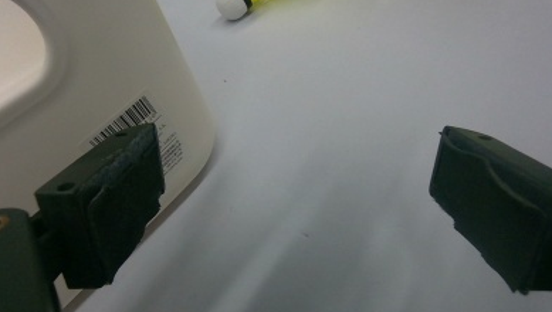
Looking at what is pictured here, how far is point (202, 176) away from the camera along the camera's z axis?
0.163m

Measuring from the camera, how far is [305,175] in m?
0.149

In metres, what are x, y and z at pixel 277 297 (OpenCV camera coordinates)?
(0.001, 0.054, 0.118)

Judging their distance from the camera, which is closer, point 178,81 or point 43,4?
point 43,4

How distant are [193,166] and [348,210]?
0.075 metres

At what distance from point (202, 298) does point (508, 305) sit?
0.354ft

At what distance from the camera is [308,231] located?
13.1cm

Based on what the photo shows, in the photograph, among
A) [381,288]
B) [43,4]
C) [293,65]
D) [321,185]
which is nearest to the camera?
[43,4]

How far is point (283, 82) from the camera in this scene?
195 millimetres

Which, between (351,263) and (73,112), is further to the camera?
(351,263)

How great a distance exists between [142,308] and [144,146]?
0.082 metres

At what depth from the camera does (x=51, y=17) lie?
0.265 ft

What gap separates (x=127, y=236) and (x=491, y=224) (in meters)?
0.085

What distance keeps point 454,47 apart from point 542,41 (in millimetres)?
42

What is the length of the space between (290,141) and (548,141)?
0.114 metres

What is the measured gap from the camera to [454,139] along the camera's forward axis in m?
0.082

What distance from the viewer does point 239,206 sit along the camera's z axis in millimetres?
147

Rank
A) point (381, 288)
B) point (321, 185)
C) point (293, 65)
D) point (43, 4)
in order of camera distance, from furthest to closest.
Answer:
1. point (293, 65)
2. point (321, 185)
3. point (381, 288)
4. point (43, 4)

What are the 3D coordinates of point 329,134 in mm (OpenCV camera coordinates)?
(28, -12, 161)

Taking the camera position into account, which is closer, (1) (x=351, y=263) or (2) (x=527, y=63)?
(1) (x=351, y=263)

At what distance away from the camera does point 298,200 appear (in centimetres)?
14.1

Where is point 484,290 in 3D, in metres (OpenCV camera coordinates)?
(0.070, 0.045, 0.103)

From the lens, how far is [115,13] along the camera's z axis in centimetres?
9.9
